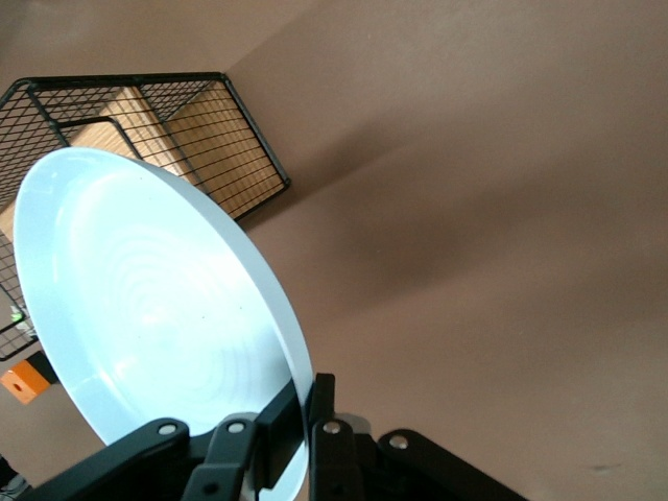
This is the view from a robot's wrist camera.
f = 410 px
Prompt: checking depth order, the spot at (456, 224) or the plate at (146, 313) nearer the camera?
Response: The plate at (146, 313).

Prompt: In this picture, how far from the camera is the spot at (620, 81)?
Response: I'd estimate 36.8 centimetres.

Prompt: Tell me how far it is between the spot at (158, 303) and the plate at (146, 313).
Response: Looks like 1.3 centimetres.

